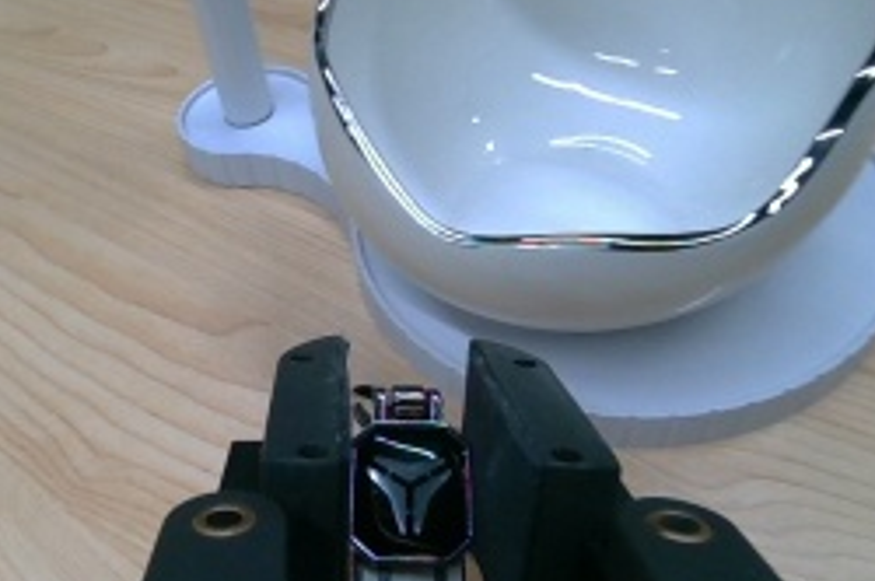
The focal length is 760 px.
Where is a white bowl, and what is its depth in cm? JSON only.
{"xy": [600, 117], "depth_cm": 23.3}
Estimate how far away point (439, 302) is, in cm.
23.1
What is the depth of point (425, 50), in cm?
22.9
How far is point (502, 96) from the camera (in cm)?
24.0
